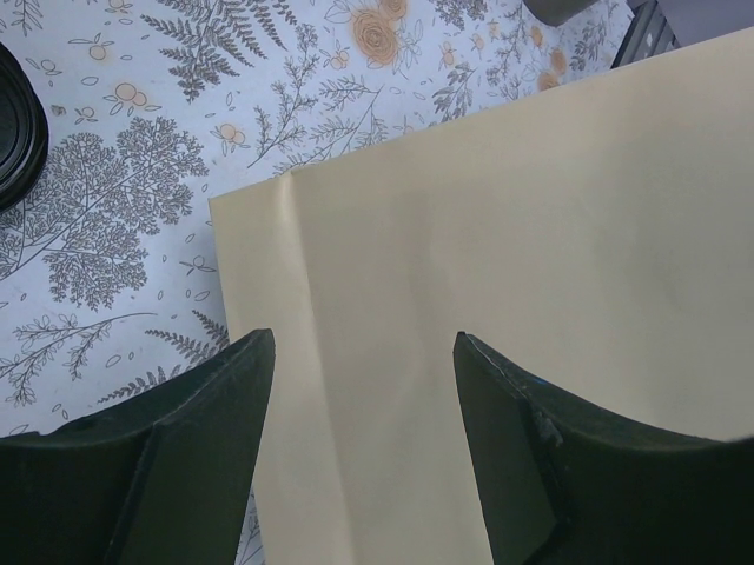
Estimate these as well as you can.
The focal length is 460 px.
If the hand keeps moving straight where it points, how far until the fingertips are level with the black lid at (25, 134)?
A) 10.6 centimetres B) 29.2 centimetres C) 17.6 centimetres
A) 10.6 centimetres
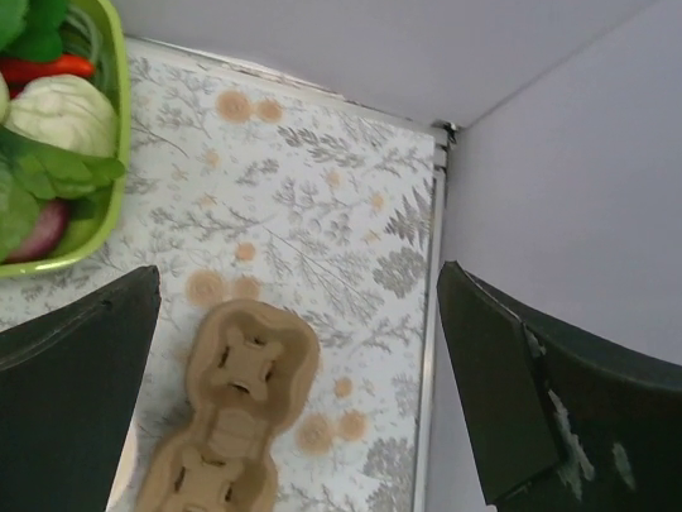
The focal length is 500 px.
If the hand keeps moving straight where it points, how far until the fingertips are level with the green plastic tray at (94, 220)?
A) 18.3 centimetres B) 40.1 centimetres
A) 18.3 centimetres
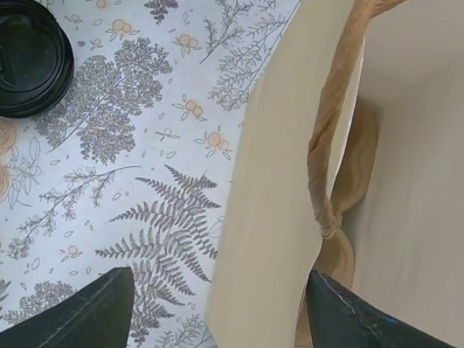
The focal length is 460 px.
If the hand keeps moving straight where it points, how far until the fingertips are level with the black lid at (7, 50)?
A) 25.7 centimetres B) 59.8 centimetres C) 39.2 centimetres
A) 25.7 centimetres
